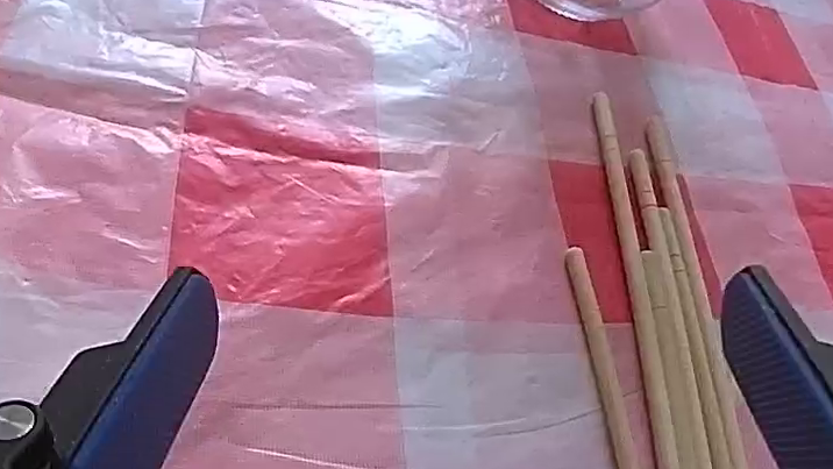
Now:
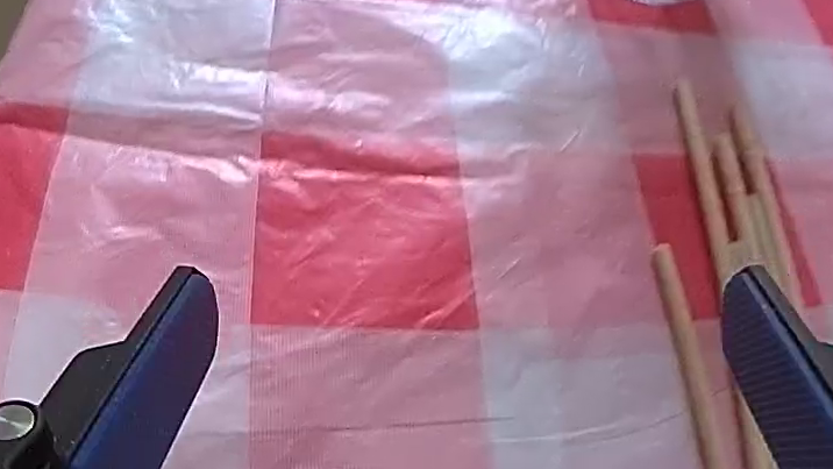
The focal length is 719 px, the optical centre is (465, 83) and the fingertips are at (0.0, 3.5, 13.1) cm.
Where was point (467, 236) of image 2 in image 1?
[384, 225]
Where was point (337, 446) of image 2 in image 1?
[249, 422]
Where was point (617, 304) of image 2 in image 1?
[529, 302]
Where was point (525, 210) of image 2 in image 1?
[442, 204]
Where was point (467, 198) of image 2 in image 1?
[385, 188]
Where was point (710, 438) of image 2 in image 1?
[620, 438]
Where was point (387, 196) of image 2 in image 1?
[307, 179]
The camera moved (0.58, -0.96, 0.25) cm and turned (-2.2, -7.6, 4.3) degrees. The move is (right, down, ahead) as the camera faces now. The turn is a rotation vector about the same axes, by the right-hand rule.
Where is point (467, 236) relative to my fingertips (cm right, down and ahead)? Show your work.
In image 1: (384, 225)
Lens distortion: small
With the camera's turn undone = (384, 225) rotated by (2.2, 7.6, -4.3) degrees = (490, 198)
Parallax in y = 198 - 236 = -38 px
Pixels from centre = 198 - 83 = 115 px
Depth = (focal length · move down - pixels from centre · move ahead) / parallax = (719 · (-0.96) - 115 · 0.25) / (-38) = (-690.24 - 28.75) / (-38) = -718.99 / (-38) = 18.9 cm
Right of the camera = (x - centre x) · depth / focal length = (467 - 465) · 18.9 / 719 = 0.1 cm
Down from the camera = (y - centre y) · depth / focal length = (236 - 83) · 18.9 / 719 = 4.0 cm
Offset = (right, down, depth) - fingertips = (0.1, 4.0, 18.9) - (0.0, 3.5, 13.1) = (0.1, 0.5, 5.8) cm
Between the fingers? no
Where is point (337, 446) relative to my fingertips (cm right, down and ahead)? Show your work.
In image 1: (249, 422)
Lens distortion: significant, but it mostly cancels in the depth
With the camera's turn undone = (249, 422) rotated by (2.2, 7.6, -4.3) degrees = (376, 391)
Parallax in y = 391 - 446 = -55 px
Pixels from centre = 391 - 83 = 308 px
Depth = (focal length · move down - pixels from centre · move ahead) / parallax = (719 · (-0.96) - 308 · 0.25) / (-55) = (-690.24 - 77) / (-55) = -767.24 / (-55) = 13.9 cm
Right of the camera ≈ -2.7 cm
Down from the camera ≈ 7.8 cm
Offset = (right, down, depth) - fingertips = (-2.7, 7.8, 13.9) - (0.0, 3.5, 13.1) = (-2.7, 4.3, 0.8) cm
Between the fingers? no
